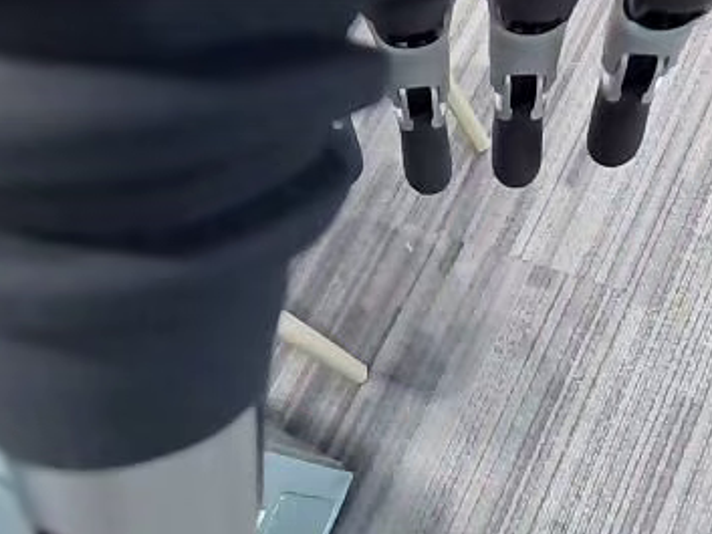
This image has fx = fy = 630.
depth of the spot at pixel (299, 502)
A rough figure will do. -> 0.50 m
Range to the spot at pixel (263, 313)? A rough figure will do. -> 0.06 m
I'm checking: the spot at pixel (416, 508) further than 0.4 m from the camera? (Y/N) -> Y
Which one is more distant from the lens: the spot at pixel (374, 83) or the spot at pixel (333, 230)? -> The spot at pixel (333, 230)
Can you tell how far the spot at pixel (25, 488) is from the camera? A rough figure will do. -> 0.07 m
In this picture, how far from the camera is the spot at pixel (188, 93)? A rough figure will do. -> 0.05 m
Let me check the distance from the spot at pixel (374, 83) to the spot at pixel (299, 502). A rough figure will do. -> 0.48 m
